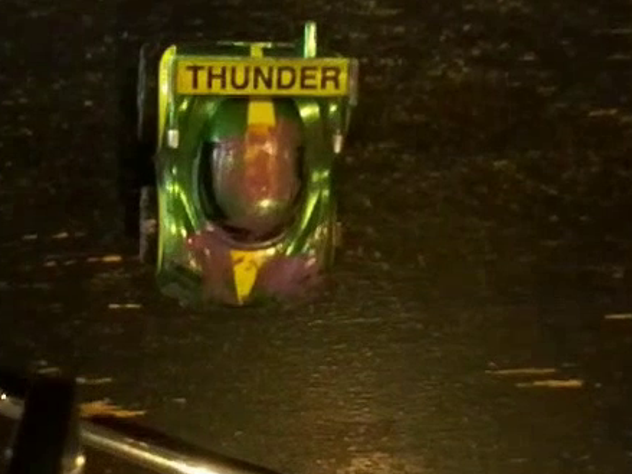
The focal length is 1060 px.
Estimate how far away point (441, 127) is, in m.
0.333
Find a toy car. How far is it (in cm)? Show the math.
Position in the image: (255, 100)
Edges: (247, 43), (247, 304)
Span in pixels = 304 − 43 = 261 px
Actual span ≈ 7.5 cm
Depth = focal length × actual span / span in pixels = 1060 × 7.5 / 261 = 30.5 cm
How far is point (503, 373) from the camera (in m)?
0.352
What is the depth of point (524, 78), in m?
0.331
